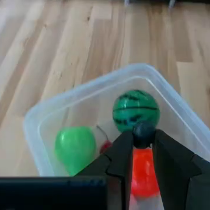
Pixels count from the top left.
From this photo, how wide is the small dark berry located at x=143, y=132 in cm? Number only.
1.1
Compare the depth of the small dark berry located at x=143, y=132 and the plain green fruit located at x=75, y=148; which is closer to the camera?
small dark berry
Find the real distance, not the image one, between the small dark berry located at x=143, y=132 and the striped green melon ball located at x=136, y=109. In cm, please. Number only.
11.6
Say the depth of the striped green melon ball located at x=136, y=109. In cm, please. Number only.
21.7
